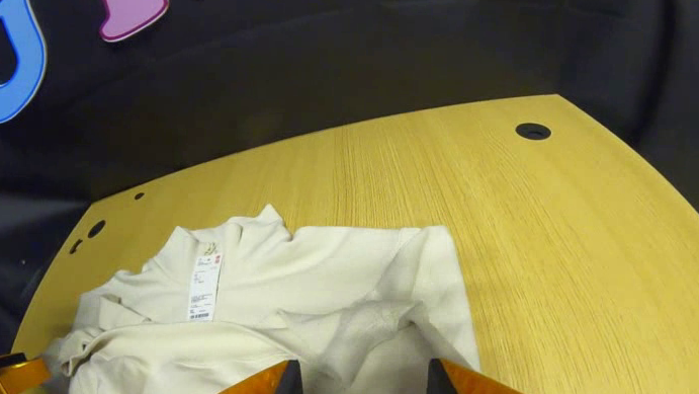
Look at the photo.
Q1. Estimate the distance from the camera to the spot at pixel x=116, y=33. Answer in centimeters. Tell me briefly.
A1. Close to 32.5 centimetres.

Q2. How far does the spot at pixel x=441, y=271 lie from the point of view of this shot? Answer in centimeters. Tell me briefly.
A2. Around 27.3 centimetres.

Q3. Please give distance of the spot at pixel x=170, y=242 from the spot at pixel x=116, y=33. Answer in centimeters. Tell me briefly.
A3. Estimated: 37.7 centimetres.

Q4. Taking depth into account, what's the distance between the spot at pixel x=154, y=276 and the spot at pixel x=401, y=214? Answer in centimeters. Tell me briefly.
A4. Around 33.0 centimetres, point to point.

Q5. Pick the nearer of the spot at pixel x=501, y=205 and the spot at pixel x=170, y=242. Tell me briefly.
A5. The spot at pixel x=501, y=205.

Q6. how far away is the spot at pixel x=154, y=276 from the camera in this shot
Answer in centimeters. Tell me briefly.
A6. Maybe 35.9 centimetres.

